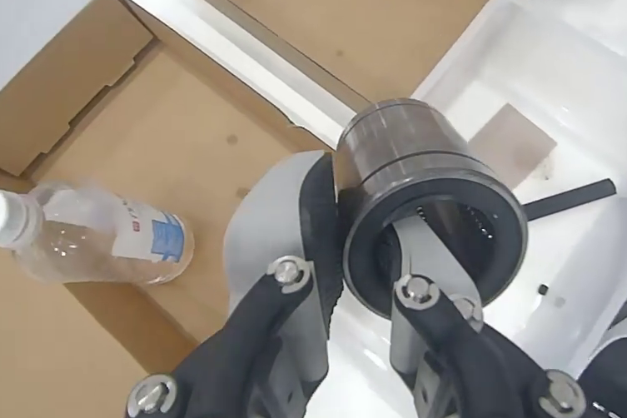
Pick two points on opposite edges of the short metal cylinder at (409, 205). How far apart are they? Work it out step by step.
Actual size ~ 5.1 cm
Edges: (341, 212), (513, 196)
Size in the image = sqrt((513 - 341)**2 + (212 - 196)**2) = 173 px
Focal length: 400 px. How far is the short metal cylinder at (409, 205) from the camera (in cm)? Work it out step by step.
Depth = focal length * actual size / size in the image = 400 * 5.1 / 173 = 11.8 cm
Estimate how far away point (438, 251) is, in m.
0.11
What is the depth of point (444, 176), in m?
0.11
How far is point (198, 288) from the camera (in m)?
0.36
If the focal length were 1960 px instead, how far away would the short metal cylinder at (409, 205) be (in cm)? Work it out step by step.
Depth = focal length * actual size / size in the image = 1960 * 5.1 / 173 = 57.8 cm
